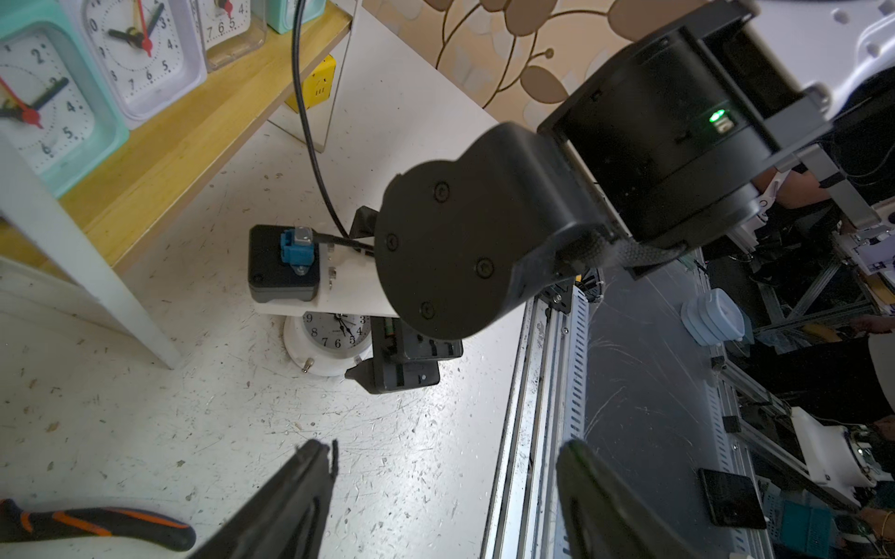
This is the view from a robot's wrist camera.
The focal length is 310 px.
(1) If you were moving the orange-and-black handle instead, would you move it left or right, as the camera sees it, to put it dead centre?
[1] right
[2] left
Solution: 1
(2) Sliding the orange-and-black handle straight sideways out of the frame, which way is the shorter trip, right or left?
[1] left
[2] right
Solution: 1
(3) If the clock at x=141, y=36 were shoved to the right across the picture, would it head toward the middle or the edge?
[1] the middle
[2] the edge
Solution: 1
